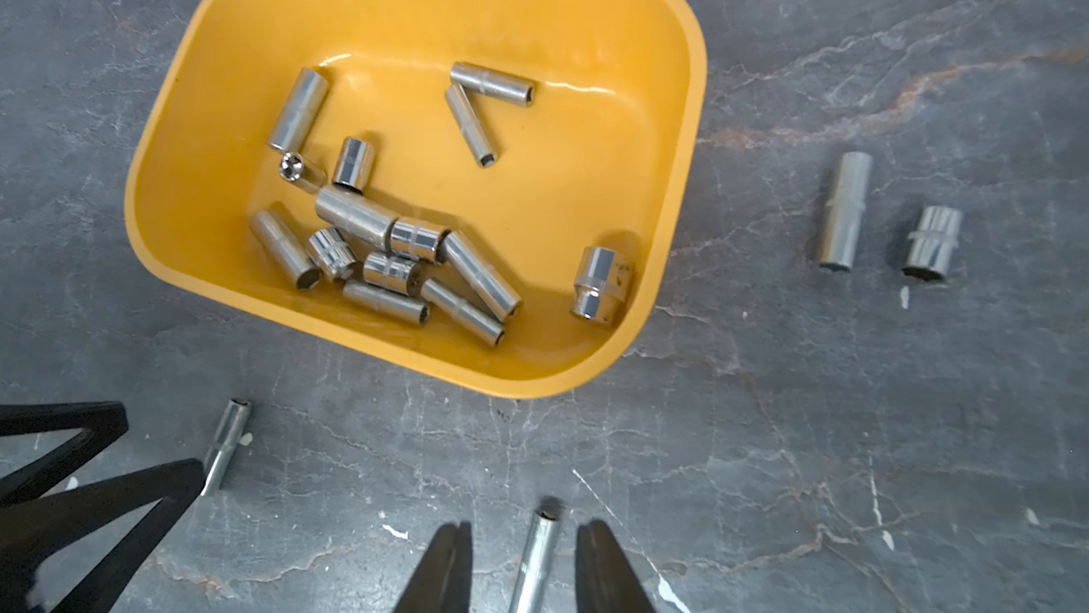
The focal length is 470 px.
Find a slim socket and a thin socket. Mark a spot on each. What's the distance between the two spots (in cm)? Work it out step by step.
Slim socket: pixel (482, 276), depth ~ 22.1 cm
Thin socket: pixel (306, 97), depth ~ 27.0 cm
Difference in the image plane ~ 14.3 cm
Depth difference = 27.0 - 22.1 = 4.9 cm
Distance = sqrt(difference in the image plane**2 + depth difference**2) = sqrt(14.3**2 + 4.9**2) = 15.1 cm
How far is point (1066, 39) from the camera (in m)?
0.20
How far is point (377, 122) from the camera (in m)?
0.27
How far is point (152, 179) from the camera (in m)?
0.22
